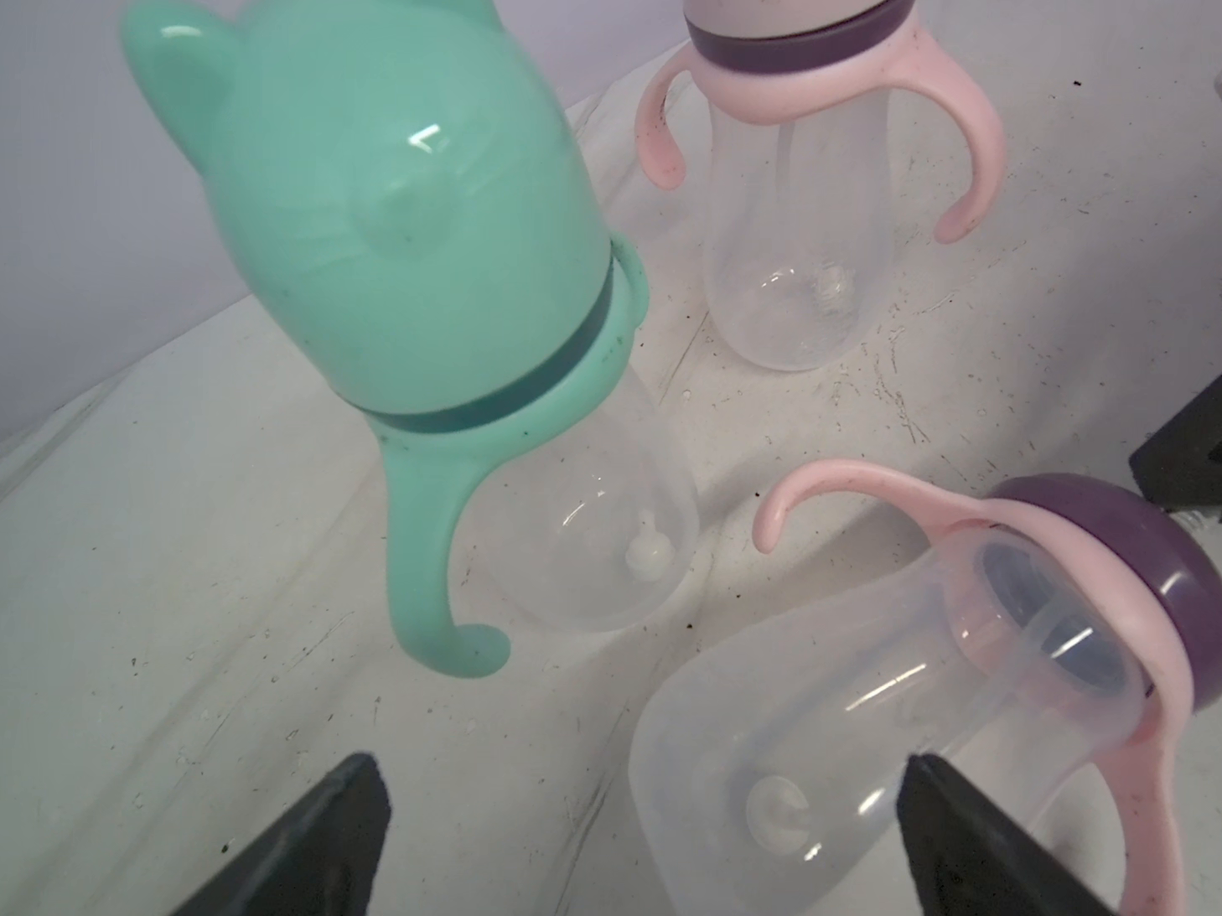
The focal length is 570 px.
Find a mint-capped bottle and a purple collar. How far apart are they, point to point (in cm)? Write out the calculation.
Mint-capped bottle: at (399, 232), depth ≈ 8.4 cm
Purple collar: at (1172, 572), depth ≈ 12.7 cm
Difference in the image plane ≈ 16.4 cm
Depth difference = 12.7 − 8.4 = 4.3 cm
Straight-line distance = √(difference in the image plane² + depth difference²) = √(16.4² + 4.3²) = 17.0 cm
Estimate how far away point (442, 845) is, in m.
0.193
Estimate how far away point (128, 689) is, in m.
0.250
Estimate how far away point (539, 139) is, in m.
0.098
